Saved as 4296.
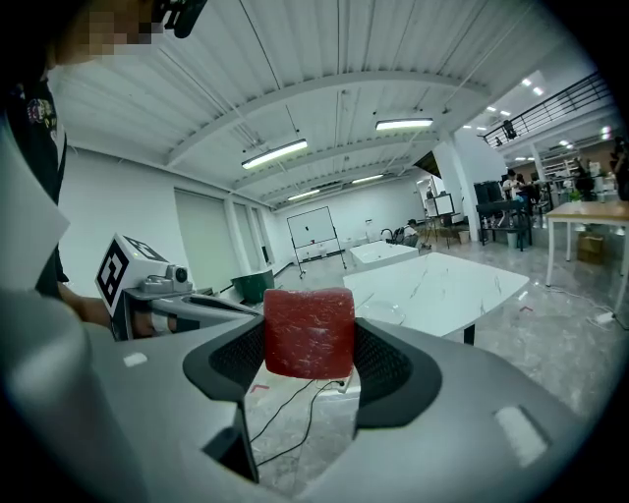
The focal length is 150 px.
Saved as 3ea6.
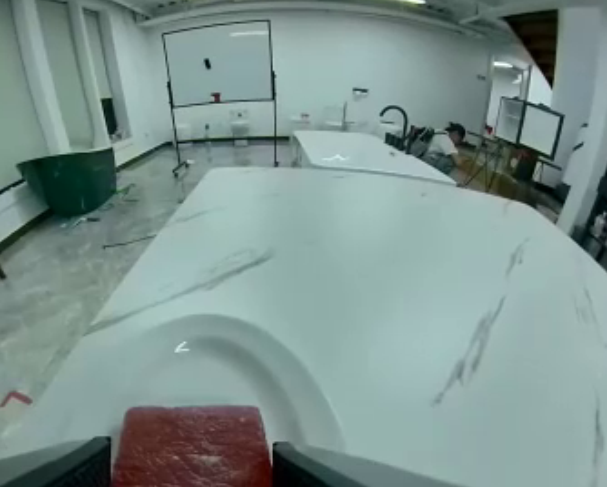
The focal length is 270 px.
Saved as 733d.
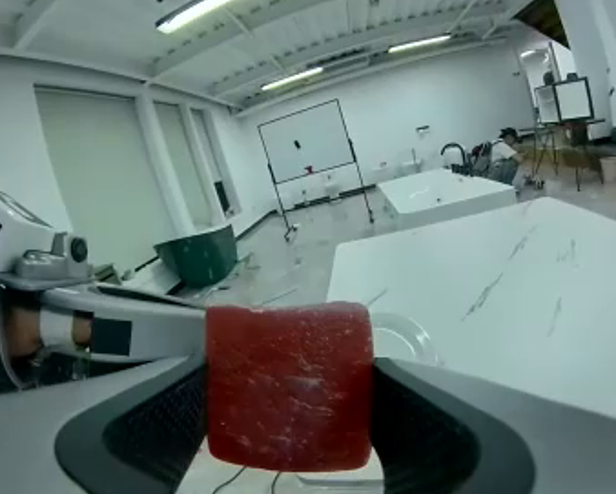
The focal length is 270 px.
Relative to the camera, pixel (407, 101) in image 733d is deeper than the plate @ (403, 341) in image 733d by 4.16 m.
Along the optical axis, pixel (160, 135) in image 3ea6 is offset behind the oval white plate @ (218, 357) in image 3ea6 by 4.84 m.
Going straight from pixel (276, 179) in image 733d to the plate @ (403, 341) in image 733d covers 3.84 m.
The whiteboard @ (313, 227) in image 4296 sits 4.12 m from the camera.
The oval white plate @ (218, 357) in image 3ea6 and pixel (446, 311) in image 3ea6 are 0.19 m apart.
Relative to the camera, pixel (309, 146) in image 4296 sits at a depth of 2.83 m.
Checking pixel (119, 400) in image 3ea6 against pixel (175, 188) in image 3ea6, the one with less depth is pixel (119, 400) in image 3ea6.
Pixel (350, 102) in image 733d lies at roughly 4.61 m from the camera.
